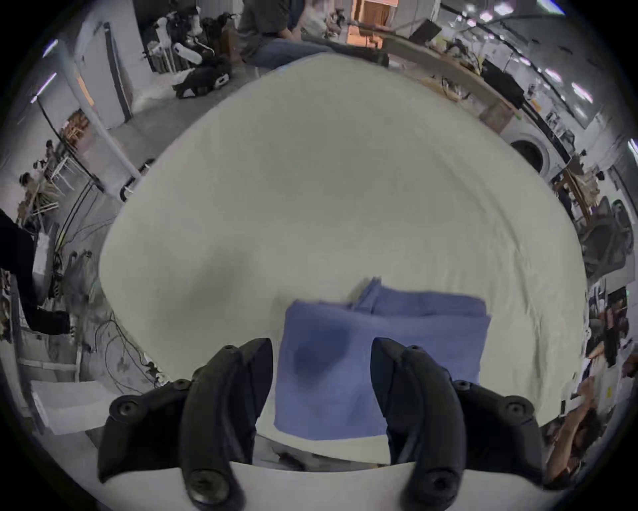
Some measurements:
Please tell me the depth of pixel <296, 208> as seen from the camera. Give it in centimetres.
Answer:
23.9 cm
Where along the depth axis is pixel <434, 278>, counting from the camera (centimetres)?
Answer:
21.8 cm
Estimate the distance between the camera and pixel <426, 167>. Give it in centimetres.
Answer:
28.1 cm
the depth at pixel <161, 254> (centimetres)?
Answer:
21.0 cm
